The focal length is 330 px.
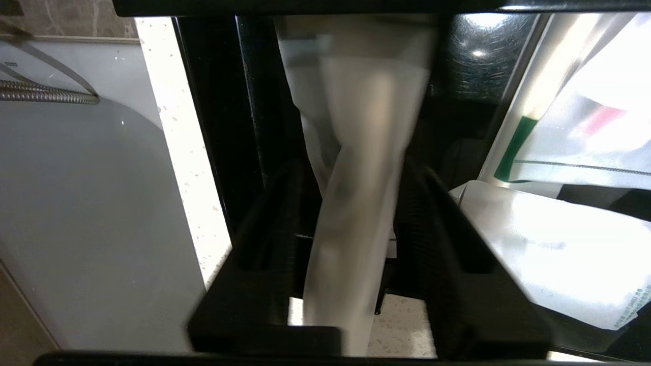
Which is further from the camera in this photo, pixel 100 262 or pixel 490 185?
pixel 100 262

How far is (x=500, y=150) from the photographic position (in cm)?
13.2

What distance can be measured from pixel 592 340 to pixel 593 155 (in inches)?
3.28

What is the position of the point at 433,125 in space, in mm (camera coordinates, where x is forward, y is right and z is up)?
(150, 49, 28)

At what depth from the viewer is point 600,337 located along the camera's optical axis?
0.472 feet

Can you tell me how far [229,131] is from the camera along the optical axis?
15.3 cm

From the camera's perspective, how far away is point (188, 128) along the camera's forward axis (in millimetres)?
200

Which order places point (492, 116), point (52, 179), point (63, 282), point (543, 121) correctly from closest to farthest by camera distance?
point (543, 121)
point (492, 116)
point (52, 179)
point (63, 282)

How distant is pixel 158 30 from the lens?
173mm

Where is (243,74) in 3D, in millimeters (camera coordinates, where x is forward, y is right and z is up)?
(159, -39, 54)

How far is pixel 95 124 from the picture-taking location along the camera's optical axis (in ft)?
2.857

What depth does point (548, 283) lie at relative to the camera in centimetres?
14.4

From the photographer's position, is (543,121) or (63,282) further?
(63,282)

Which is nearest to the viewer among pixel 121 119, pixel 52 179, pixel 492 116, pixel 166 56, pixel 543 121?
pixel 543 121

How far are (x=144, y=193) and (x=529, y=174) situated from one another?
1.066m

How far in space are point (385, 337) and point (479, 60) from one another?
0.201m

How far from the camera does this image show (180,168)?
21.7cm

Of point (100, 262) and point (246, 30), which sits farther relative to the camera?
point (100, 262)

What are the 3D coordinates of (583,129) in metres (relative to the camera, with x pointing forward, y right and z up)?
(0.117, 0.092, 0.020)

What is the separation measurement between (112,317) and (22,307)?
9.80 inches

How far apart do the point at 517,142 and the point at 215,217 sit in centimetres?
18.8

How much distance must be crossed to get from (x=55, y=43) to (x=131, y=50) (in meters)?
0.132

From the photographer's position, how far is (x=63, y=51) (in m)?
0.472
